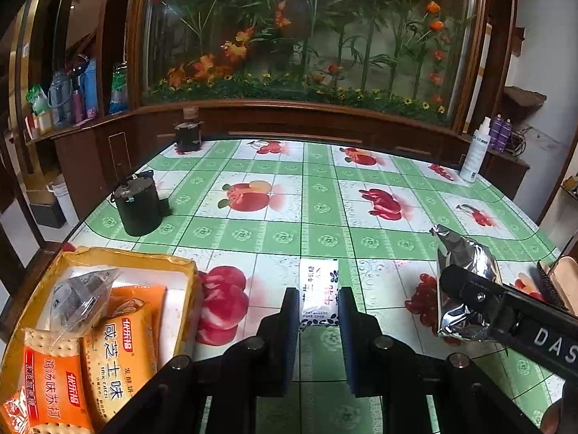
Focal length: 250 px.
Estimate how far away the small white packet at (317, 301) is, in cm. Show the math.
True size ~ 3.3 cm
Edges: (317, 259), (317, 325)
Size in the image = 325 - 259 = 66 px
Depth = focal length * true size / size in the image = 250 * 3.3 / 66 = 12.5 cm
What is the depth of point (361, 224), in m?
0.330
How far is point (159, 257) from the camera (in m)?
0.176
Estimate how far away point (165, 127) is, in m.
1.026
